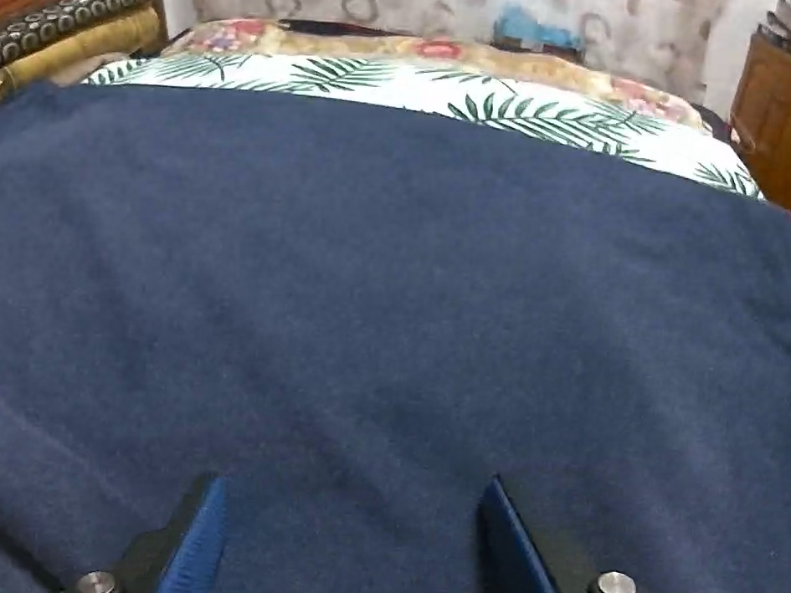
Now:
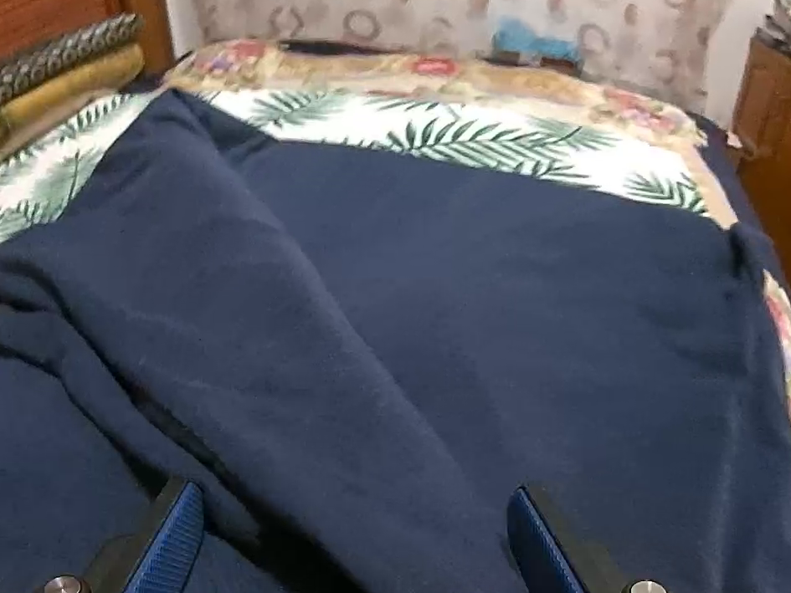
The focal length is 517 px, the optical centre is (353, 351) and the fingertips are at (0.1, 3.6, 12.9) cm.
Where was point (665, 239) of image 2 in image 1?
[753, 230]
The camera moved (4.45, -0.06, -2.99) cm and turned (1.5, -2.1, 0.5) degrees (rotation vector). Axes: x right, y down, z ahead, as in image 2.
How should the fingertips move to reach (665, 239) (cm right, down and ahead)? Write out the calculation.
Match in image 1: (753, 230)
Lens distortion: too large to triangulate
Depth by eye ~ 20.5 cm
Right of the camera ~ 14.5 cm
Down from the camera ~ -5.2 cm
Offset = (right, down, depth) - fingertips = (14.5, -5.2, 20.5) - (0.1, 3.6, 12.9) = (14.4, -8.8, 7.6) cm
Is that point where the fingertips would close? no
